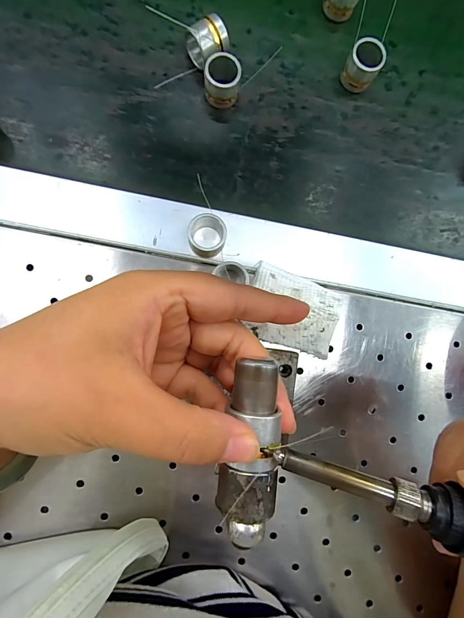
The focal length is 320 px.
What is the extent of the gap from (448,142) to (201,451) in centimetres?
29.7

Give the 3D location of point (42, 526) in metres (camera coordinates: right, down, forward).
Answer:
(-0.128, 0.147, 0.214)

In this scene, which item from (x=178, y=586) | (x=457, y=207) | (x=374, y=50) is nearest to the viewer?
(x=178, y=586)

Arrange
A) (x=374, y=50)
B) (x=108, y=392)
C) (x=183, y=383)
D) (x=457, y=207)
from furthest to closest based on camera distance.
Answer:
(x=457, y=207)
(x=374, y=50)
(x=183, y=383)
(x=108, y=392)

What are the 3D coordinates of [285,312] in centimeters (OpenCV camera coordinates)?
(2.7, 0.2, 16.0)

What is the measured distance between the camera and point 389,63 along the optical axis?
0.254 metres

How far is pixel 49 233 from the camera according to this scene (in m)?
0.221

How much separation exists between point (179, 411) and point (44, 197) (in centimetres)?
19.0

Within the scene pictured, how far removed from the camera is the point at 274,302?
0.155m

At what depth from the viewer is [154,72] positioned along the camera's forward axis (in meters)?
0.236

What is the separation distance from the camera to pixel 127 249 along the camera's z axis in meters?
0.224

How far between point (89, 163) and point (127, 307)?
0.535ft

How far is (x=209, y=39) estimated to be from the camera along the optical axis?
21.7 cm

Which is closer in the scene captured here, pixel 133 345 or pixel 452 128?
pixel 133 345

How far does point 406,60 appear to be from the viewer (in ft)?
0.838

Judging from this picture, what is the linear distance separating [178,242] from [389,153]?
17.9 cm

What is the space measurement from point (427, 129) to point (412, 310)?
14.7cm

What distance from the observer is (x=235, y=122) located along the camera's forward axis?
24.1 centimetres

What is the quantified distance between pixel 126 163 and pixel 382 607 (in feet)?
1.293

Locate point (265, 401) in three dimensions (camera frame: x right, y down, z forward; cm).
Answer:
(1.4, 3.9, 13.4)

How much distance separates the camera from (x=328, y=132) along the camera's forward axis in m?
0.245

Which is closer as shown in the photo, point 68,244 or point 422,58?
point 68,244

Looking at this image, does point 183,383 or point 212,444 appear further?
point 183,383
